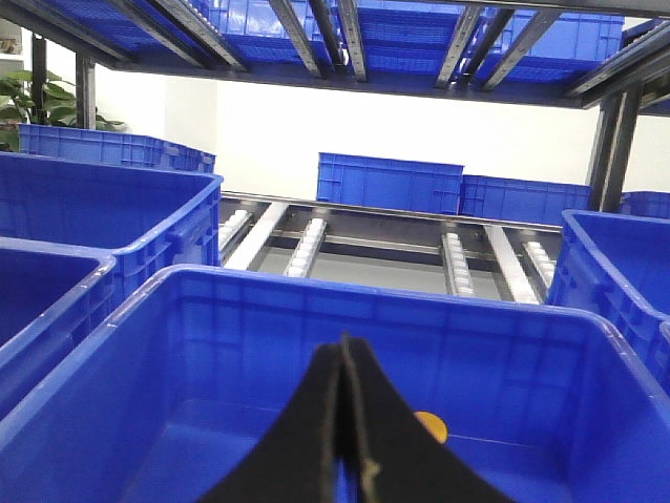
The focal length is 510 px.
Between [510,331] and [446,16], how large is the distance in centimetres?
109.6

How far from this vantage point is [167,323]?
51.0 centimetres

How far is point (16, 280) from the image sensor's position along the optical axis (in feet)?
1.764

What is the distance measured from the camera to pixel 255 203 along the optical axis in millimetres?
1154

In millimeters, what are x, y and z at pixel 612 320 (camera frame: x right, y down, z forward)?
(298, 74, 557)

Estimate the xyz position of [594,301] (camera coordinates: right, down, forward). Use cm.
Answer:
(29.9, 5.8, 59.7)

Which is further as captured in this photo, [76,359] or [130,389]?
[130,389]

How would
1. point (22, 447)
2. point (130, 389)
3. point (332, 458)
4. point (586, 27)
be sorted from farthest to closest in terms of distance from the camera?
point (586, 27) > point (130, 389) > point (22, 447) > point (332, 458)

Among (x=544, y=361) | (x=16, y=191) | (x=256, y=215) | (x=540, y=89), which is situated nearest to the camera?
(x=544, y=361)

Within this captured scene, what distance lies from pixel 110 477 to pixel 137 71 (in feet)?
6.514

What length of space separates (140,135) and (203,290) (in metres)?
1.151

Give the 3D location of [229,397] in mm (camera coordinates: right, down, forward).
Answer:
(-113, 156, 558)

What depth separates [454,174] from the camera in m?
1.433

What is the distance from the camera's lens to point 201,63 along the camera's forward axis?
78.29 inches

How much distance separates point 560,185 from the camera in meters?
1.671

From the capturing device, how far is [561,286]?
724mm

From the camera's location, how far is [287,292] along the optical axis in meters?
0.502

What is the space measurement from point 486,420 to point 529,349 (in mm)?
92

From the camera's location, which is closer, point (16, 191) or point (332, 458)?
point (332, 458)

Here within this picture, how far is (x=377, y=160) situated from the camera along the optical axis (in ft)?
4.738

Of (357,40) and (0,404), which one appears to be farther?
(357,40)

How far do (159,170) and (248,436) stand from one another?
0.464 m

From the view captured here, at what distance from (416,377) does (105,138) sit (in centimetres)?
132.1
